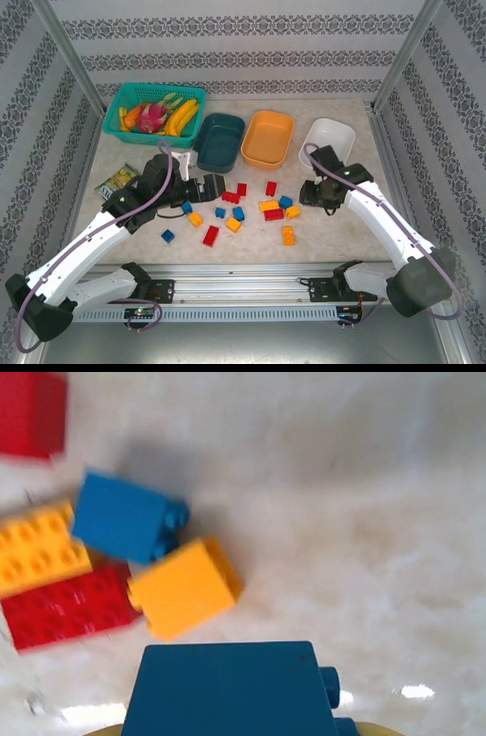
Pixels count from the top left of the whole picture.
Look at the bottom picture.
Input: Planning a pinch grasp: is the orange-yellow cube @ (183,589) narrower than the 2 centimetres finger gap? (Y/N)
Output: N
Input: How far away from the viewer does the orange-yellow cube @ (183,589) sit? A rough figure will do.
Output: It's about 19 centimetres away.
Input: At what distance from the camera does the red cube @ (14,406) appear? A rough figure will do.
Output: Approximately 19 centimetres.
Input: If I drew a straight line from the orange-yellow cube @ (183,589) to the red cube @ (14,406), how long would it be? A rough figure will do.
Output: Straight line: 11 centimetres.
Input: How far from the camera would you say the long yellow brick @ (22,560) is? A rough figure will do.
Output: It's 21 centimetres away.
